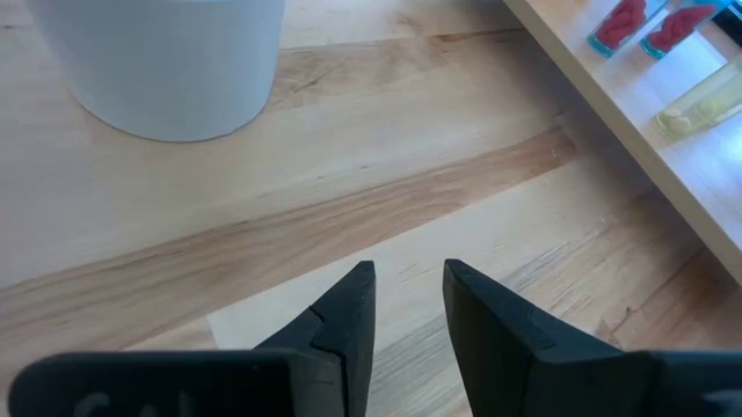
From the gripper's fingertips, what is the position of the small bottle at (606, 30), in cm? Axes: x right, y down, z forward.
(14.5, -14.1, 13.9)
